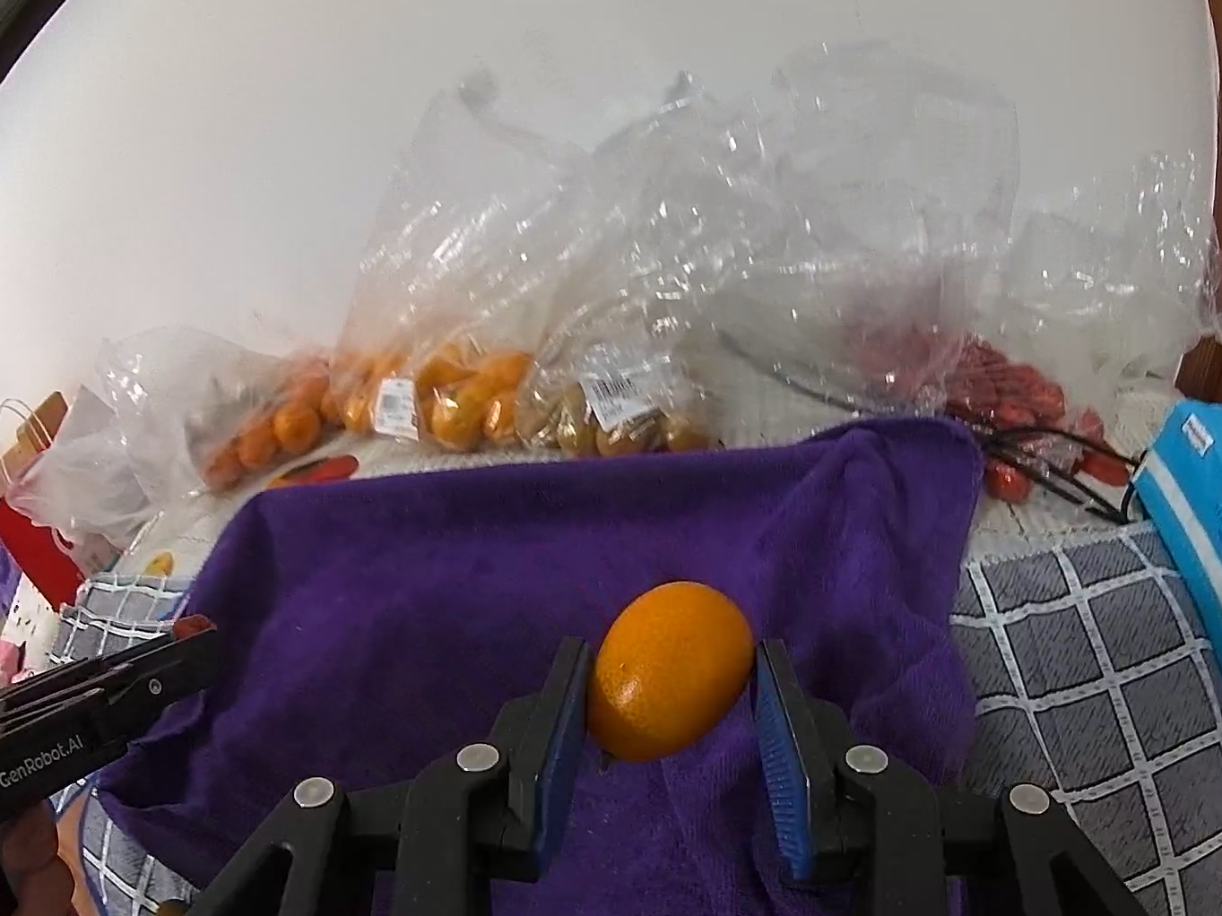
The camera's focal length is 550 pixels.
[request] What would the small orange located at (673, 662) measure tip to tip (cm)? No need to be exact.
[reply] 4 cm
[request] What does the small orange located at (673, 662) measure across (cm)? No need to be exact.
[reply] 3 cm
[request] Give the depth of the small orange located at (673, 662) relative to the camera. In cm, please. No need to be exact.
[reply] 10 cm
